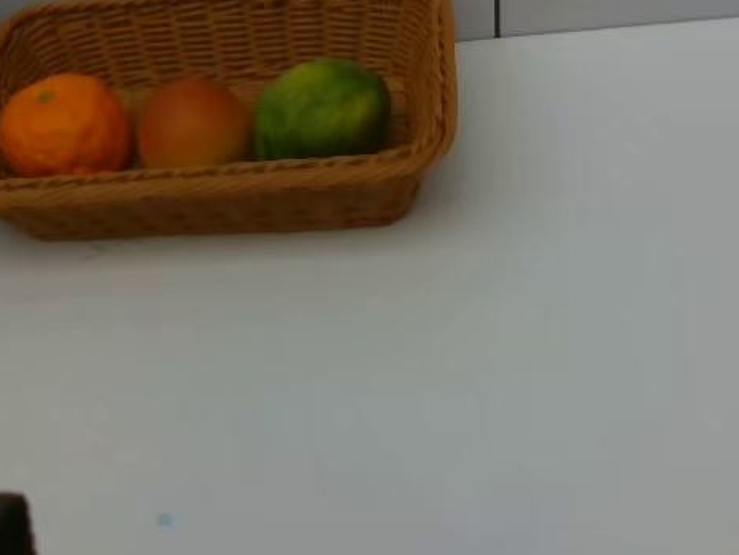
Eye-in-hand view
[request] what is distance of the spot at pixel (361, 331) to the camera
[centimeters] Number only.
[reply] 49.3
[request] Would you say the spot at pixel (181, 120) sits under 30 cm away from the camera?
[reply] no
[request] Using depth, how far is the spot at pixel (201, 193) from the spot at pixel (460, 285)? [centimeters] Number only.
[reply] 14.4
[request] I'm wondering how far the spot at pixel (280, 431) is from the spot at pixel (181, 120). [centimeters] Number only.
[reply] 19.8
